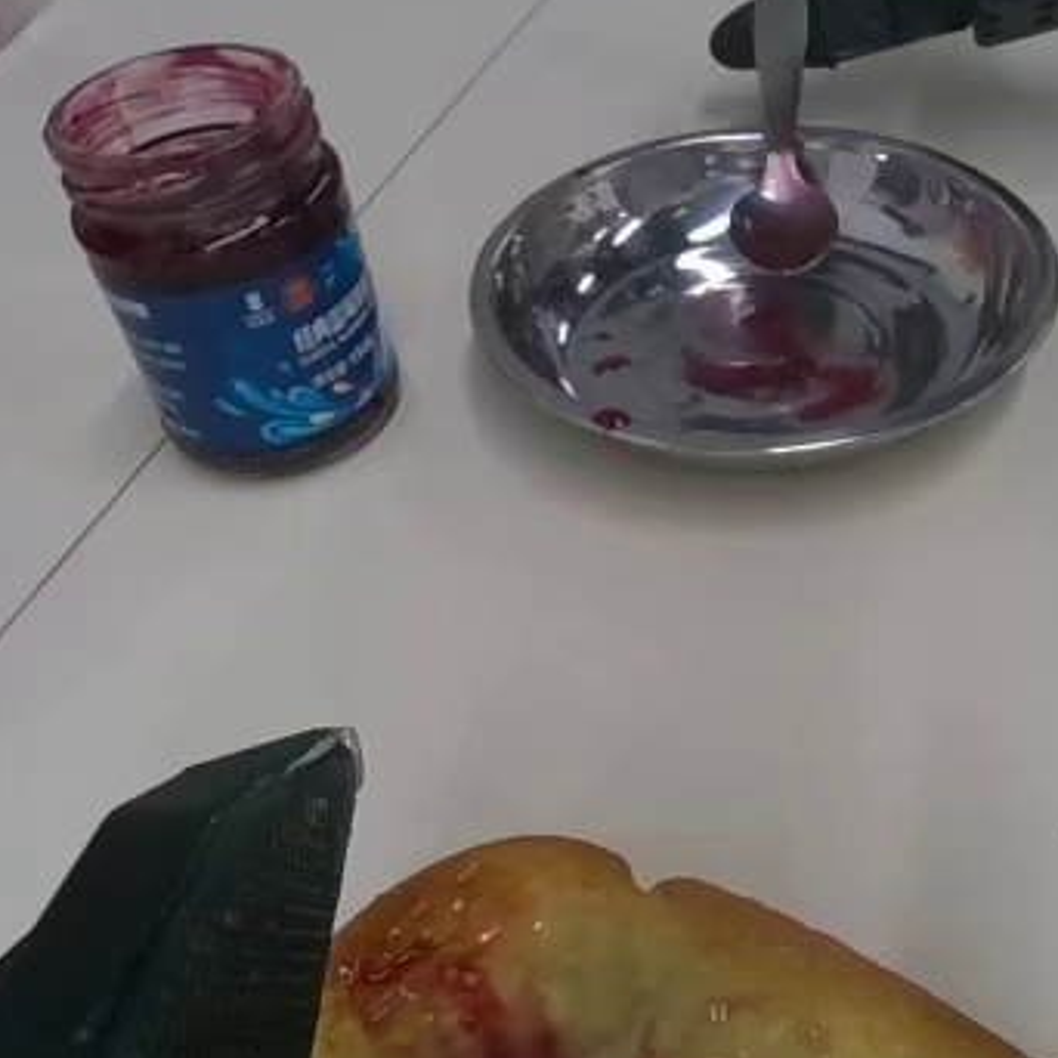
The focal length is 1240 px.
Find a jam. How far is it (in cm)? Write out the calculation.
Location: (202, 171)
Endpoints: (164, 53), (287, 468)
Apparent size = sqrt((287 - 164)^2 + (468 - 53)^2) = 433 px
Real size ≈ 9.3 cm
Distance from the camera = focal length * real size / apparent size = 1240 * 9.3 / 433 = 26.6 cm
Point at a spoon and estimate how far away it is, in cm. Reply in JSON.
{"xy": [787, 218], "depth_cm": 33.0}
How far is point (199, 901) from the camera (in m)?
0.073
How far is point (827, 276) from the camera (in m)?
0.327
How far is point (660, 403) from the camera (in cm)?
30.1
